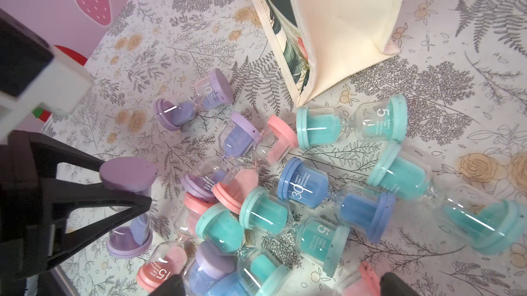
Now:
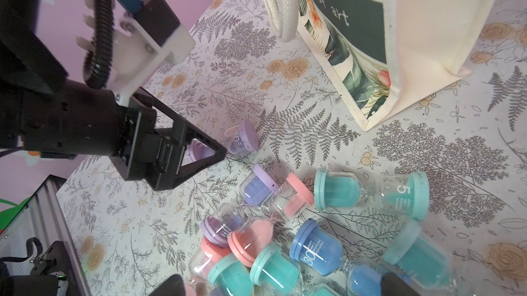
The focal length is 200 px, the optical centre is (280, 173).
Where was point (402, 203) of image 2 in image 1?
[382, 127]
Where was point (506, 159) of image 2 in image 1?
[472, 79]
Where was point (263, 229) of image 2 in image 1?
[248, 177]
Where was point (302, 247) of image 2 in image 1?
[289, 184]
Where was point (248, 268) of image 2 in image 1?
[237, 215]
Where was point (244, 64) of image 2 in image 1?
[208, 16]
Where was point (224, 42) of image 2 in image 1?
out of view
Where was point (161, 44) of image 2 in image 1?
moved
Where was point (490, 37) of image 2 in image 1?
out of view
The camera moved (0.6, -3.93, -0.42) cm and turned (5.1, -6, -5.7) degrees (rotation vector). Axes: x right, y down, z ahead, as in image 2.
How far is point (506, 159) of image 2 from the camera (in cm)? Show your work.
Match in image 1: (472, 79)
Lens distortion: small, but non-square pixels can throw off triangulation
Depth by eye ≈ 19.4 cm
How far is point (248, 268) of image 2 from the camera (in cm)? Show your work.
Match in image 1: (237, 215)
Lens distortion: small, but non-square pixels can throw off triangulation
Depth by eye ≈ 22.1 cm
